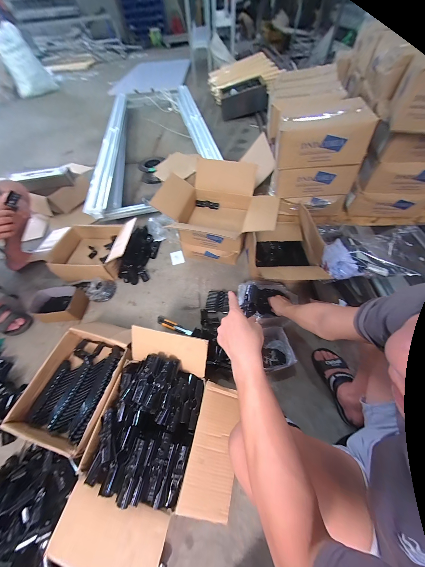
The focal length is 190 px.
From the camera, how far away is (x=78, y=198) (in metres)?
1.388

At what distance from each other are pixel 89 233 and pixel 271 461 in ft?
4.221

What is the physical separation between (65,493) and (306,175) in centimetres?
136.1

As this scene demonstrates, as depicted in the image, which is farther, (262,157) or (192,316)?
(262,157)

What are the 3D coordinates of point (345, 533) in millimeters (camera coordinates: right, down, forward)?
(211, 396, 308)

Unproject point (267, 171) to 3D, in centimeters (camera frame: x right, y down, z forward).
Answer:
(37.0, -75.7, 131.4)

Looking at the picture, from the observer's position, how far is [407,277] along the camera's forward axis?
0.799 m

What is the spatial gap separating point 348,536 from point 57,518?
0.697m

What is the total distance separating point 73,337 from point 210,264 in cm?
70.0

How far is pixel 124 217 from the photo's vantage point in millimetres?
1209

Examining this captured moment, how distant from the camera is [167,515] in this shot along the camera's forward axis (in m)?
0.472

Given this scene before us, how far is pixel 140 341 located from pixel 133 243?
1.985 ft

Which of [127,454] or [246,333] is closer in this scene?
[246,333]

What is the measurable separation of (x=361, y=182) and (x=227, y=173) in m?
0.612

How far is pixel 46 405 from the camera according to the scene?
0.684 m

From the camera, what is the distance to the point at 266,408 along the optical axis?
0.283 metres

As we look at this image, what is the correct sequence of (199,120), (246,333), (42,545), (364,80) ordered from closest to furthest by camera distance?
(246,333) → (42,545) → (364,80) → (199,120)

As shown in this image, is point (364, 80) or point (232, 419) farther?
point (364, 80)

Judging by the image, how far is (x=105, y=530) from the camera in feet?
1.482

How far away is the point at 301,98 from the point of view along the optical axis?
98.9cm

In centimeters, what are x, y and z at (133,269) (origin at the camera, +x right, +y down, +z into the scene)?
(-42.9, -7.4, 105.3)

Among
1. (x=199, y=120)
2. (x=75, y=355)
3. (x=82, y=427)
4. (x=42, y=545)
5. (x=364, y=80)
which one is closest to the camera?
(x=42, y=545)

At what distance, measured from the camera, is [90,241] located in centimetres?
112.4
